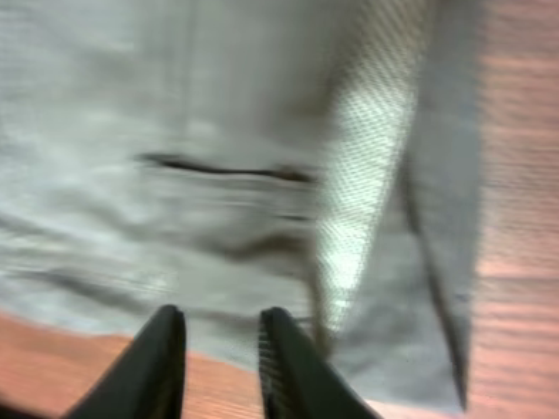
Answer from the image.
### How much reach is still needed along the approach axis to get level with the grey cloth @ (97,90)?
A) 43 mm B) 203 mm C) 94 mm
C

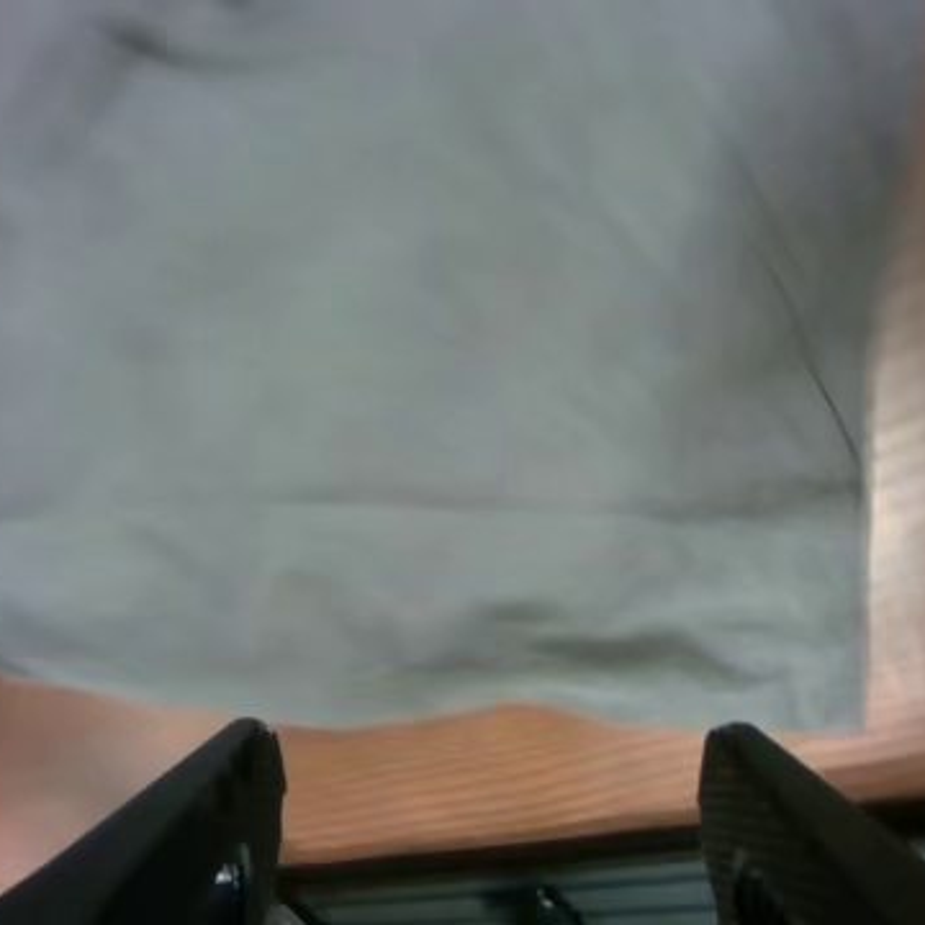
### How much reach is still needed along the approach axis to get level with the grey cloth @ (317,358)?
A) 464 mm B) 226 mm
B

